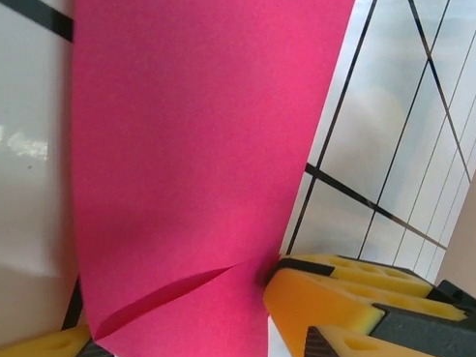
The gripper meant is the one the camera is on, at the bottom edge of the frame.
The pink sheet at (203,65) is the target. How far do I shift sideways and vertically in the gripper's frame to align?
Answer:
In the end effector's frame, pointing the fingers straight at the pink sheet at (203,65) calls for a shift of 0.002 metres left and 0.061 metres up.
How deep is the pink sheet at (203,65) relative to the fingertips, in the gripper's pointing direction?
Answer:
Only counting the approach direction, the pink sheet at (203,65) is forward of the fingertip plane by 0.030 metres.
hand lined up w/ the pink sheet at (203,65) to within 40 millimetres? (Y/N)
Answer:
N
